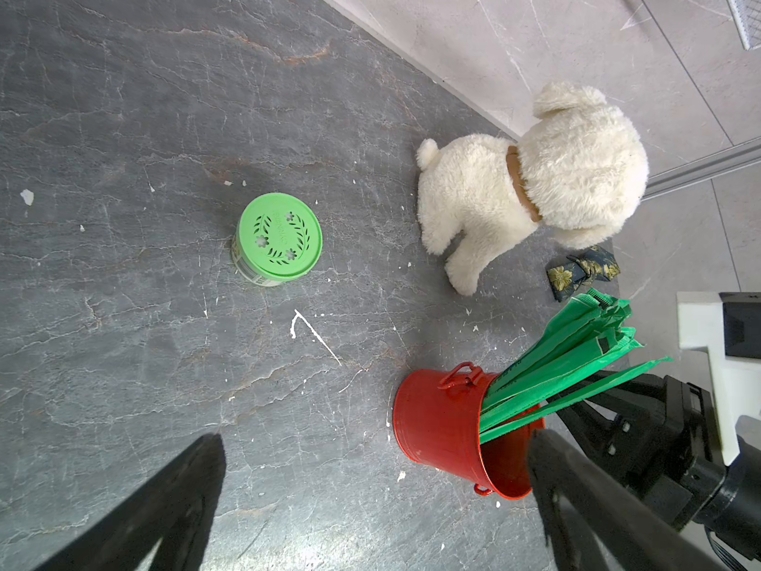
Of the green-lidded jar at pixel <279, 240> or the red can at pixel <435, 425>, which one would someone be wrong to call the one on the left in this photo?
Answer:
the red can
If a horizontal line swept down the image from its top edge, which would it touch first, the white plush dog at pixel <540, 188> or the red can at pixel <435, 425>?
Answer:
the white plush dog
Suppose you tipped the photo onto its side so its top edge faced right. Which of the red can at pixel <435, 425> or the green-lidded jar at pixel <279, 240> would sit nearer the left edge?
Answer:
the red can
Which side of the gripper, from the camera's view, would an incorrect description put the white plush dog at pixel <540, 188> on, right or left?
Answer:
left
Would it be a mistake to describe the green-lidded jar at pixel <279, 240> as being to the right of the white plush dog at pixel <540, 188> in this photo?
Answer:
yes
